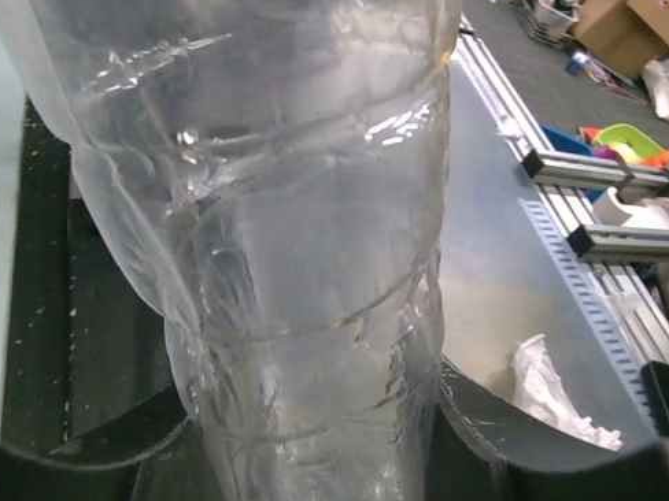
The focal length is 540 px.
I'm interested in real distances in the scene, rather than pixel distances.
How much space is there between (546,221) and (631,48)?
3896 millimetres

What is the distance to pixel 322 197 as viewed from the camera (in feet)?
0.246

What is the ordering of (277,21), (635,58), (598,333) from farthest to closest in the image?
(635,58) → (598,333) → (277,21)

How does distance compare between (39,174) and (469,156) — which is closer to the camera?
(39,174)

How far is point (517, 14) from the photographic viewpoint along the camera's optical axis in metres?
3.821

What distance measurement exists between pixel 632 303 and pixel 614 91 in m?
3.592

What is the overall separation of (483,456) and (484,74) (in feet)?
2.708

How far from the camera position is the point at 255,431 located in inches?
3.52

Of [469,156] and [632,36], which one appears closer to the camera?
[469,156]

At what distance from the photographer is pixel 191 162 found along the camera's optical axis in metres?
0.070

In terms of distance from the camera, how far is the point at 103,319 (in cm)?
34.4

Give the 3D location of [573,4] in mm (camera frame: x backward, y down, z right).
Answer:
(-3763, -1700, 1656)

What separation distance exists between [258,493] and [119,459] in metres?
0.040

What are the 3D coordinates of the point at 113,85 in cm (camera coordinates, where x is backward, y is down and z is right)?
(-6.7, -2.0, -2.8)

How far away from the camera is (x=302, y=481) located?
0.094 metres

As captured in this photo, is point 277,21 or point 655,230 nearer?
point 277,21

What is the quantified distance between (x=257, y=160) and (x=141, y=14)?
0.070ft

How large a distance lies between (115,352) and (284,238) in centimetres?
29.6

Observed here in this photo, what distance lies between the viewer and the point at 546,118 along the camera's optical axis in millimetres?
2881

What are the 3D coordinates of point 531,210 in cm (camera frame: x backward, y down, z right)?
(-62.2, -4.6, 22.8)

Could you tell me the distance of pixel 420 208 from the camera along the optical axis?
0.085 meters

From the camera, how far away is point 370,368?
0.089 m

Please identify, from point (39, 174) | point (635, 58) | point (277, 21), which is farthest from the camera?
point (635, 58)
